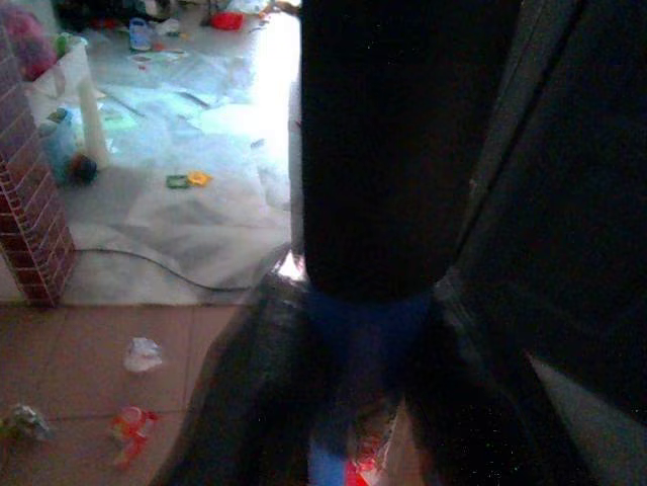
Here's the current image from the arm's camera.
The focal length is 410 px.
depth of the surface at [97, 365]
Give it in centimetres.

90

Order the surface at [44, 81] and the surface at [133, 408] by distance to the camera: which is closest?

surface at [133, 408]

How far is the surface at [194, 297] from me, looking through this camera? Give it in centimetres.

109

